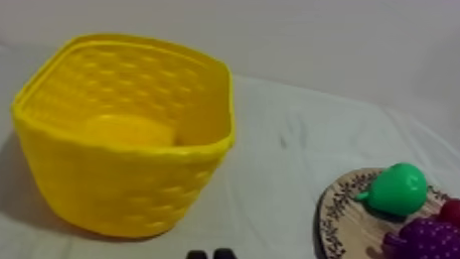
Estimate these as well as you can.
Q: Would you mind estimating how wide the yellow basket is? Reply in plain English.
A: The yellow basket measures 17.6 cm across.
